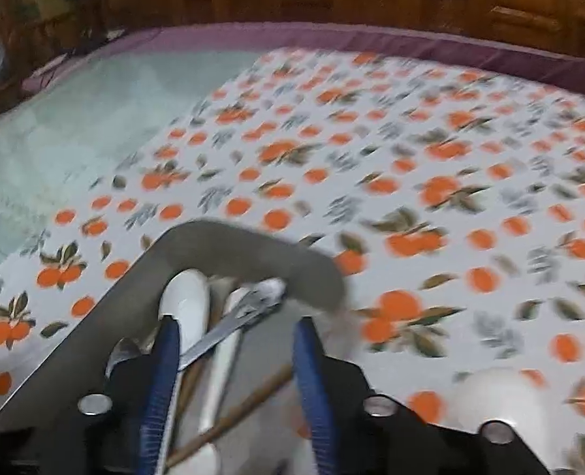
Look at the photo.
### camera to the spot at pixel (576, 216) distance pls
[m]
0.285 m

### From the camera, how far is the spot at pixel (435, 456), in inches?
2.6 in

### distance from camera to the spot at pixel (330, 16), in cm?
115.4 cm

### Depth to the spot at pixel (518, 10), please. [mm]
864 mm

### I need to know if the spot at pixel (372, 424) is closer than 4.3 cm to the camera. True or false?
False

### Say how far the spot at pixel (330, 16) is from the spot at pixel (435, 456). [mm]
1324 mm

